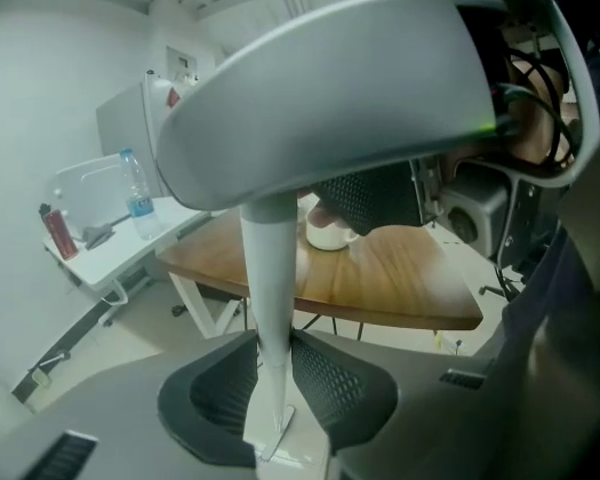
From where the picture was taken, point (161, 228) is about 38.7 cm away.
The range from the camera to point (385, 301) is 22.3 cm.
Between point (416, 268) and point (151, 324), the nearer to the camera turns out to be point (416, 268).
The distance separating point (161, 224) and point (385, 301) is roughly 57.1 cm.
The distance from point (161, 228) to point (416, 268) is 60.6 cm.
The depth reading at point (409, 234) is 38.8 cm.
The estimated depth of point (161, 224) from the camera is 40.9 cm.
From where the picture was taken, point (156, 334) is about 78.6 cm away.
